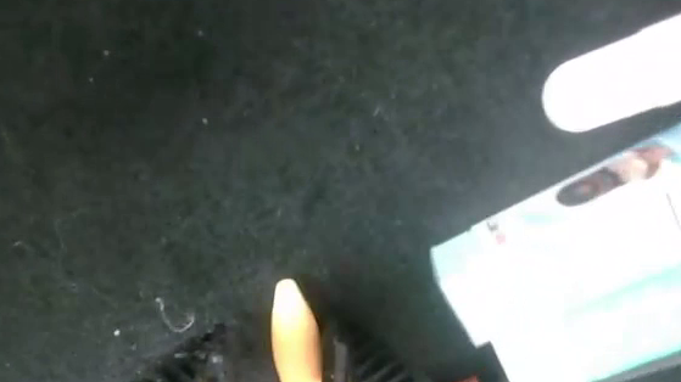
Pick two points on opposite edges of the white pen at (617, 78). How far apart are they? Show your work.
True size ≈ 1.3 cm
Edge pixels: (605, 45), (631, 114)
Apparent size = √((631 − 605)² + (114 − 45)²) = 74 px
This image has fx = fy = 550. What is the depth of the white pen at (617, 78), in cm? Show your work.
Distance from the camera = focal length × true size ÷ apparent size = 550 × 1.3 ÷ 74 = 9.7 cm
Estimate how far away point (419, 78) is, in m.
0.10
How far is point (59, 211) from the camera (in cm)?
11.5
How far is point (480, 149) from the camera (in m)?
0.10
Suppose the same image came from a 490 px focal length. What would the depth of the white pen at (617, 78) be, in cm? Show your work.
Distance from the camera = focal length × true size ÷ apparent size = 490 × 1.3 ÷ 74 = 8.6 cm
